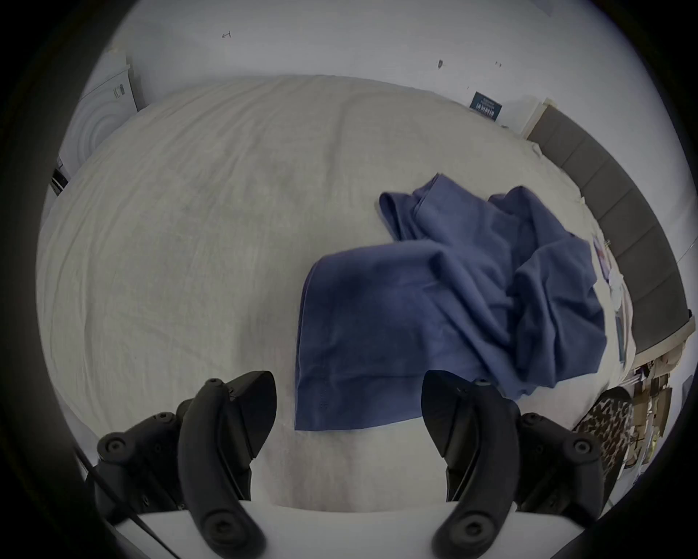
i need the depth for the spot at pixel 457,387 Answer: About 8 centimetres.
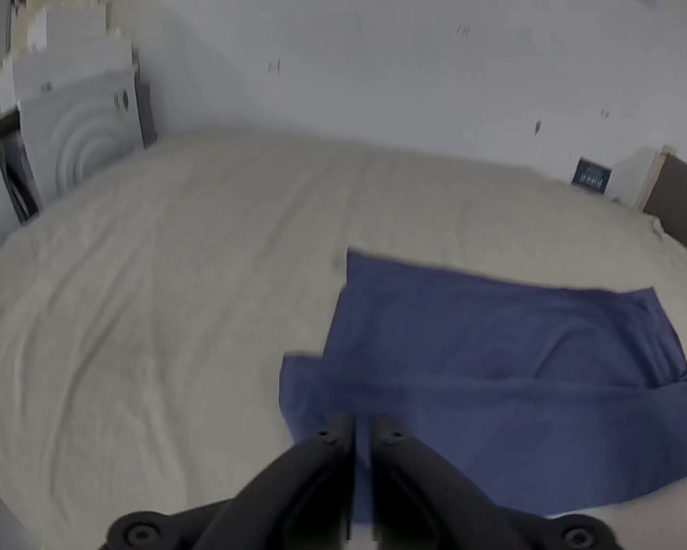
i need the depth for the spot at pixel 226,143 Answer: About 89 centimetres.
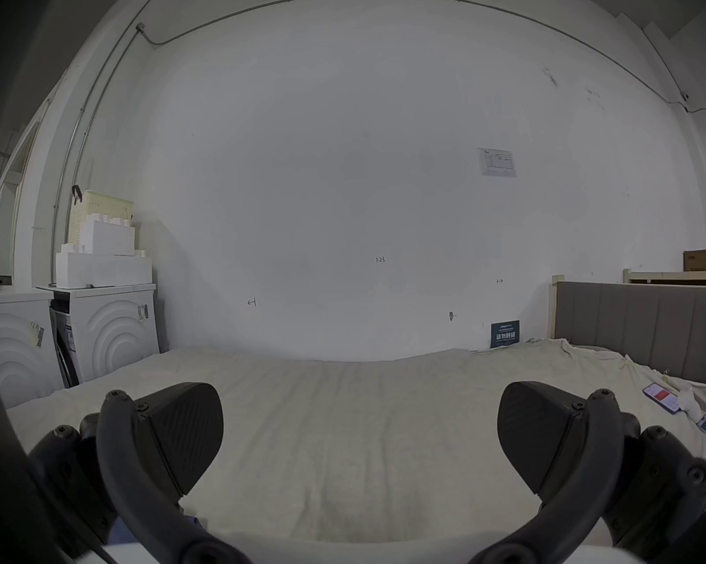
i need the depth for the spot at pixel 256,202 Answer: About 118 centimetres.
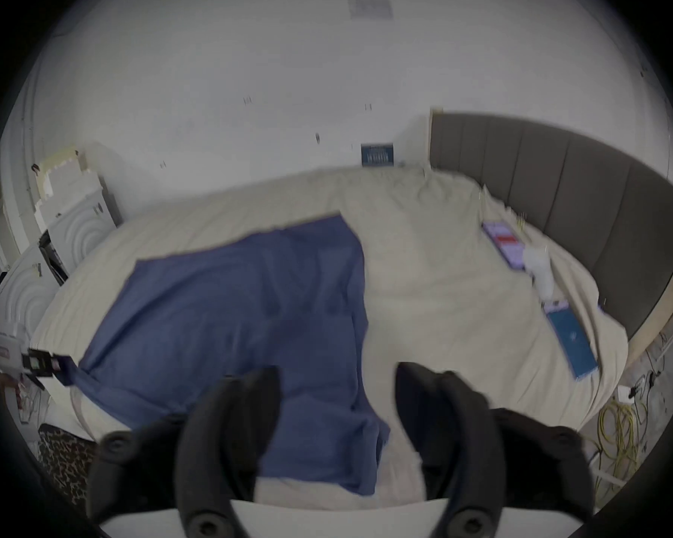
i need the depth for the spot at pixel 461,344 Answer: About 23 centimetres.
